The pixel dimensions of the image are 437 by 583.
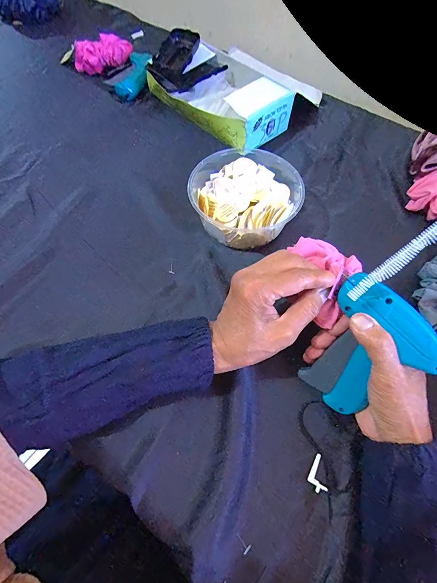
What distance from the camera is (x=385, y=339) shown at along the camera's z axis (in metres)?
0.233

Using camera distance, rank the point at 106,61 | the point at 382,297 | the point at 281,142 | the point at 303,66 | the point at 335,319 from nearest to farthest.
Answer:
the point at 382,297, the point at 335,319, the point at 281,142, the point at 106,61, the point at 303,66

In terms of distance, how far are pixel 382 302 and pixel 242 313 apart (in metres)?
0.116

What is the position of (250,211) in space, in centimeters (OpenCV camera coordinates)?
(4.0, -10.1, 36.9)

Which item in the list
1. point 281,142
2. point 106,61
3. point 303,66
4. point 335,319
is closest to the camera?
point 335,319

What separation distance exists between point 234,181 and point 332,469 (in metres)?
0.354

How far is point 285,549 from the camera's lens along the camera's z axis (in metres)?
0.251

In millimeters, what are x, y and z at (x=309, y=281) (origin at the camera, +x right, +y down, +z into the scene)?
(75, -8, 243)

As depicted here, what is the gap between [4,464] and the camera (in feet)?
0.804

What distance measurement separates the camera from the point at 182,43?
0.516 metres

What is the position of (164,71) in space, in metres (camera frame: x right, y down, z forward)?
(-0.091, -0.371, 0.494)

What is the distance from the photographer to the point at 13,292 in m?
0.356

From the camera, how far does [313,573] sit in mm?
244

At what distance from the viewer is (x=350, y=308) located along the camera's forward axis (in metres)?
0.258

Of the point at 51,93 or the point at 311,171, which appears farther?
the point at 51,93

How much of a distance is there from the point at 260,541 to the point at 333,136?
56.9 cm

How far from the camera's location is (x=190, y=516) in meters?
0.256

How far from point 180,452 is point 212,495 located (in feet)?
0.151

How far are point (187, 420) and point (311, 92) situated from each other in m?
0.599

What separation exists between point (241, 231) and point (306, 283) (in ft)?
0.482

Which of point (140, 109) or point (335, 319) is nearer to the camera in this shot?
point (335, 319)

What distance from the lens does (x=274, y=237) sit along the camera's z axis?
1.257 ft

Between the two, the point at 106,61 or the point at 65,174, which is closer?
the point at 65,174
